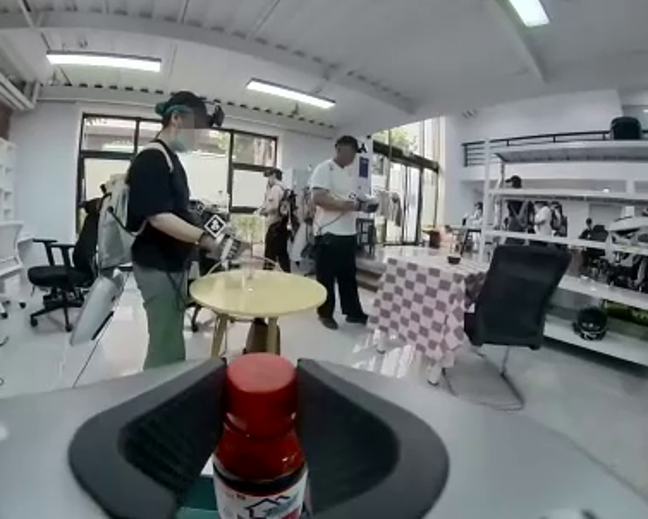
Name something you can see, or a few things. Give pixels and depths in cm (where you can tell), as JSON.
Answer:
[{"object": "small round table", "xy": [258, 296], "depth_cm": 99.4}, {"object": "bottle", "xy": [262, 473]}]

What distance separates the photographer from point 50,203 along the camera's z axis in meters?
2.643

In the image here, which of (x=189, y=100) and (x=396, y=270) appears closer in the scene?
(x=189, y=100)

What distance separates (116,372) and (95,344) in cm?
45.8

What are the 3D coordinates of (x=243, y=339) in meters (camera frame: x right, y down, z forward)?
(-0.650, 0.676, 2.060)

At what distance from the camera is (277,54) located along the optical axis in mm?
2367

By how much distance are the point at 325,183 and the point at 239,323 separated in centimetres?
151.7

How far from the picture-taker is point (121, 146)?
3289 mm

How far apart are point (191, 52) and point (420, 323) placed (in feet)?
11.778

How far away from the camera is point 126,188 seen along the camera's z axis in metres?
0.849

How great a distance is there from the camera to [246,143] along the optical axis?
14.780 feet

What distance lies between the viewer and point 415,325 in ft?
6.017

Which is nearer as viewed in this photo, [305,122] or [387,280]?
[387,280]

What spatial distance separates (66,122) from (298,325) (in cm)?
469.3

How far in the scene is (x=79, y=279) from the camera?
1809 mm

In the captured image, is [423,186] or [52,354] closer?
[52,354]

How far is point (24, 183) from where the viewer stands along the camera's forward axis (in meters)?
2.290

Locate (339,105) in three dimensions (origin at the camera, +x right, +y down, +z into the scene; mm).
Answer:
(343, -2528, 3980)
